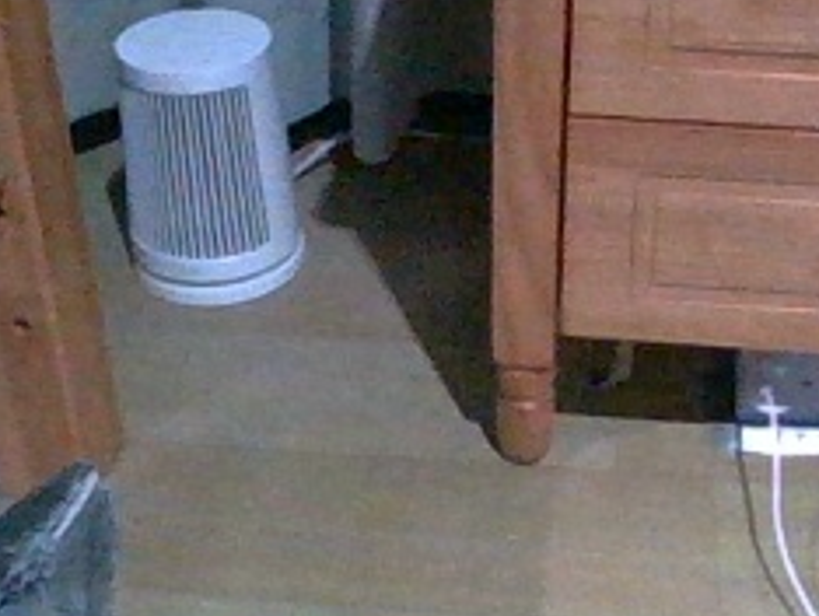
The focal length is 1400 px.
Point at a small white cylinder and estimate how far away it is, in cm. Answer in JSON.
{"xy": [215, 232], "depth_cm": 94.5}
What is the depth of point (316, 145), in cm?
115.7
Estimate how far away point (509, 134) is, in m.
0.762
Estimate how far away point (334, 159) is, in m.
1.167
